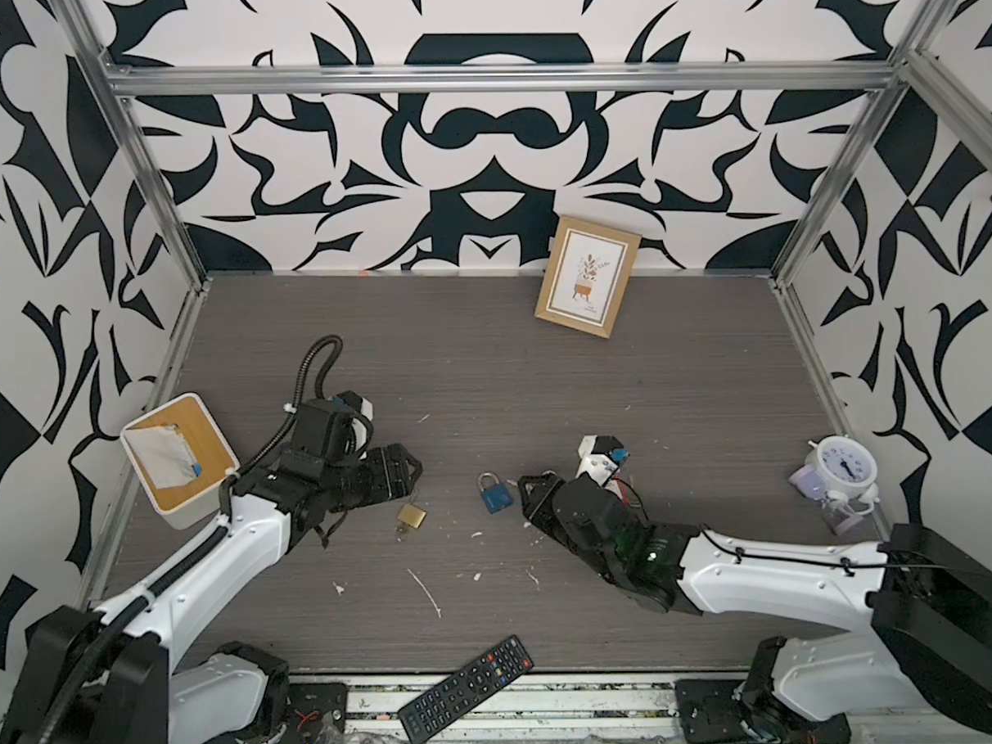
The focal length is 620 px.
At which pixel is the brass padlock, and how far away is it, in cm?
(413, 516), 92.3 cm
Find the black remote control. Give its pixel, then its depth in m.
(434, 710), 0.743 m
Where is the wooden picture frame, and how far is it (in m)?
(583, 283), 1.128 m
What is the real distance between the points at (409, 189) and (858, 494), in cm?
89.2
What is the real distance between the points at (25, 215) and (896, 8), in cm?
123.7
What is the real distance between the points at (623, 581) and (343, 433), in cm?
33.8
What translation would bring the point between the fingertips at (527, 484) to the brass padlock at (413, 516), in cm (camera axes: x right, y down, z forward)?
-16.3, 6.1, 6.0
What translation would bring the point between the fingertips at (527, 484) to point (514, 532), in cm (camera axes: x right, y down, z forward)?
-1.4, 8.1, 4.6
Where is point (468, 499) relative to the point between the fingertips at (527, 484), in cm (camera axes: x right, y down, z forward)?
-8.1, 4.0, 7.1
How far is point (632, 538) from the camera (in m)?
0.662
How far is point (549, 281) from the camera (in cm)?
113.0
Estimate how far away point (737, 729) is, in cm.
74.3
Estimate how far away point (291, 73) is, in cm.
96.8
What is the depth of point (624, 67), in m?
0.973
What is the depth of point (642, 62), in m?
0.959
